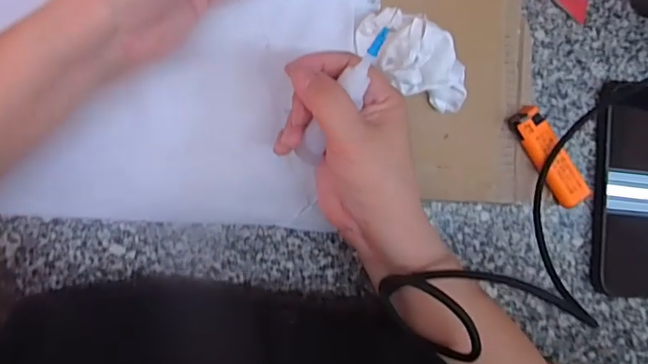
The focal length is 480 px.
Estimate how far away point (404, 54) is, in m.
0.317
